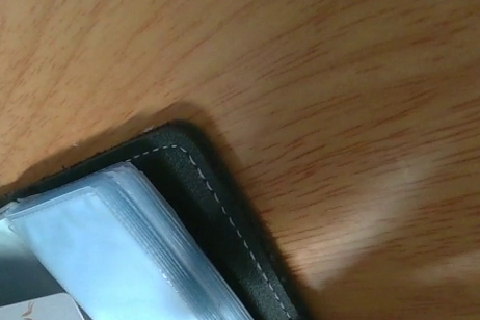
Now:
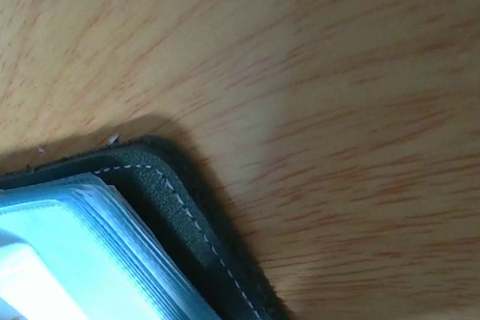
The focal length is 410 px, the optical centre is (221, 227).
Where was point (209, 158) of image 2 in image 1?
[235, 142]
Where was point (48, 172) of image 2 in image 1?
[82, 164]
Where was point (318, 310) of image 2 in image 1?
[324, 282]
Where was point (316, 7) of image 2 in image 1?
[332, 12]
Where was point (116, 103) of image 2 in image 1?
[156, 97]
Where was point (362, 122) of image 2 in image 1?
[366, 103]
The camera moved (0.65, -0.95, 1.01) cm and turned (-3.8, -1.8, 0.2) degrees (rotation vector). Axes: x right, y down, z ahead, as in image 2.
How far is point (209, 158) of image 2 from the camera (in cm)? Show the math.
In image 1: (235, 142)
Lens distortion: small
Corrected for the turn = (235, 142) rotated by (3.8, 1.8, -0.2) degrees = (248, 113)
Shift in y = 113 - 158 = -45 px
Pixels from centre = 113 - 227 = -114 px
Depth = (focal length × move down - pixels from centre × move ahead) / shift = (410 × (-0.95) - (-114) × 1.01) / (-45) = (-389.5 - (-115.14)) / (-45) = -274.36 / (-45) = 6.1 cm
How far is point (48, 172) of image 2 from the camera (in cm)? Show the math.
In image 1: (82, 164)
Lens distortion: small
Corrected for the turn = (82, 164) rotated by (3.8, 1.8, -0.2) degrees = (94, 137)
Shift in x = 94 - 48 = 46 px
Pixels from centre = 94 - 221 = -127 px
Depth = (focal length × move right - pixels from centre × move ahead) / shift = (410 × 0.65 - (-127) × 1.01) / 46 = (266.5 - (-128.27)) / 46 = 394.77 / 46 = 8.6 cm
